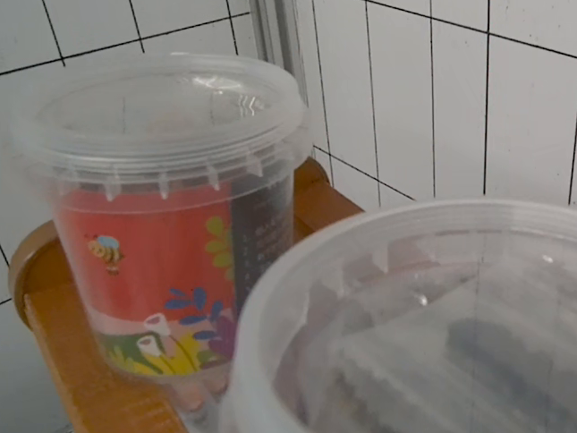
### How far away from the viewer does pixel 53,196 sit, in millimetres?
Approximately 162 millimetres.

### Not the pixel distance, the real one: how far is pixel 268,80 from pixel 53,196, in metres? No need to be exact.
Approximately 0.06 metres.

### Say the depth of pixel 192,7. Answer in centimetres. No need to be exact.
Approximately 59 centimetres.

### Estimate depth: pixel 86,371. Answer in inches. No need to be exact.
Approximately 8 inches.

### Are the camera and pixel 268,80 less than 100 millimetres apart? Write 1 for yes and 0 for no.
0

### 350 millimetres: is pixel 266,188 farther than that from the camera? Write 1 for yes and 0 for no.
0

